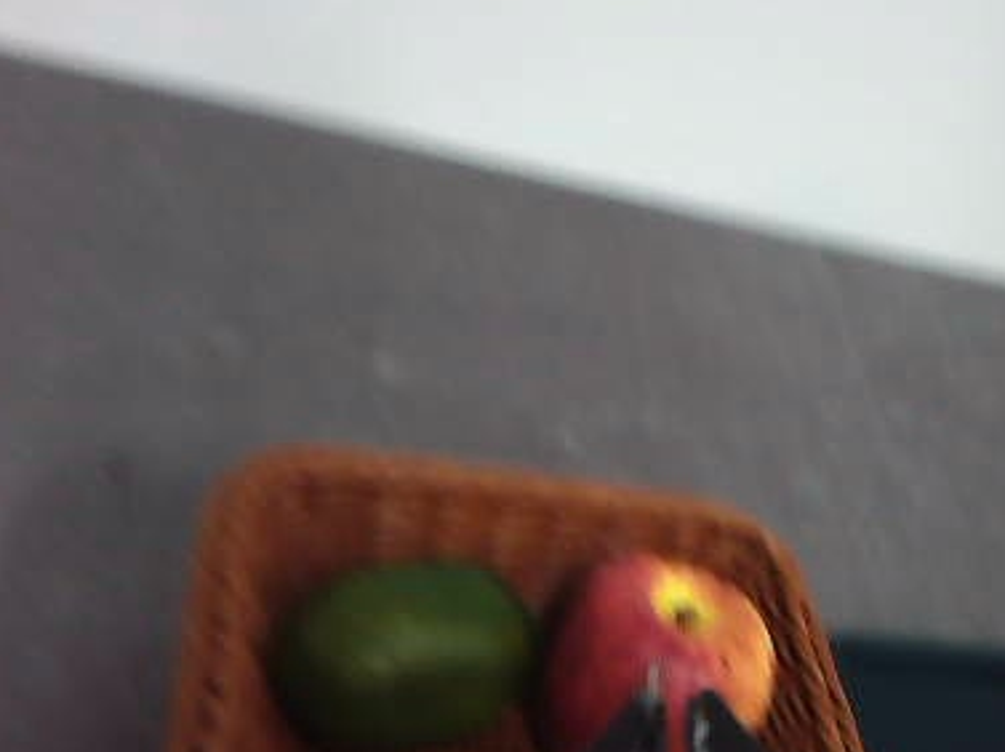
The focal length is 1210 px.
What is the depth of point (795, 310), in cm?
69.8
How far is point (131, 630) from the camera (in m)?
0.391
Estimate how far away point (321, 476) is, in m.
0.384
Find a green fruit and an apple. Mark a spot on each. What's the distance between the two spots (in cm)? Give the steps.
Green fruit: at (398, 657), depth: about 34.6 cm
Apple: at (641, 614), depth: about 36.3 cm
Gap in the image plane: about 6.9 cm
Depth gap = 36.3 - 34.6 = 1.7 cm
Straight-line distance = sqrt(gap in the image plane^2 + depth gap^2) = sqrt(6.9^2 + 1.7^2) = 7.1 cm
